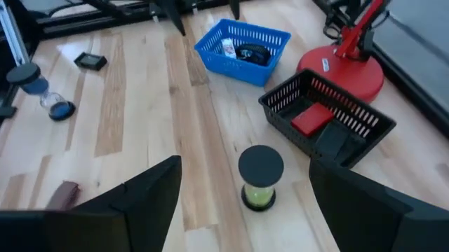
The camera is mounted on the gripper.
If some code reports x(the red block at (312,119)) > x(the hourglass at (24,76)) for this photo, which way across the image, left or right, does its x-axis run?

right

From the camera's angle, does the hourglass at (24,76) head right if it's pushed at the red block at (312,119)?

yes

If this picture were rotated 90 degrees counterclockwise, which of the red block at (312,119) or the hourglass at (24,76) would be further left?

the hourglass

